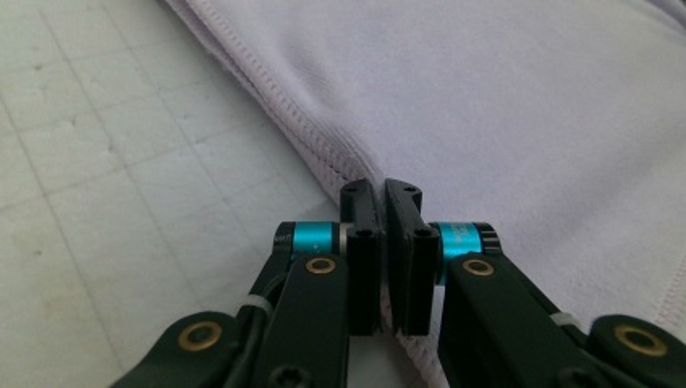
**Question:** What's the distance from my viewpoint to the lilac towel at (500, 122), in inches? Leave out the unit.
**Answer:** 6.3

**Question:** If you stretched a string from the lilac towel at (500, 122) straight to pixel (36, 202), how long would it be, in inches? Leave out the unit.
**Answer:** 6.7

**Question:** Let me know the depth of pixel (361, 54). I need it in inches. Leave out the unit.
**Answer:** 5.9

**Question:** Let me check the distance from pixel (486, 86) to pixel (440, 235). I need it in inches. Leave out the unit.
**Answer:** 4.6

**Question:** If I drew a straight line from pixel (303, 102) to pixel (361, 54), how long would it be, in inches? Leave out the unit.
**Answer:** 2.1

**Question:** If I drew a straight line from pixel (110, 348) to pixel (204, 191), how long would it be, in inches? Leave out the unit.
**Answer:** 1.8

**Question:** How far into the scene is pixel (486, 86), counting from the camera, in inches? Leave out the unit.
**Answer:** 6.6

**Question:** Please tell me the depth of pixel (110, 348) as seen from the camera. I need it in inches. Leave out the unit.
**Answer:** 3.2

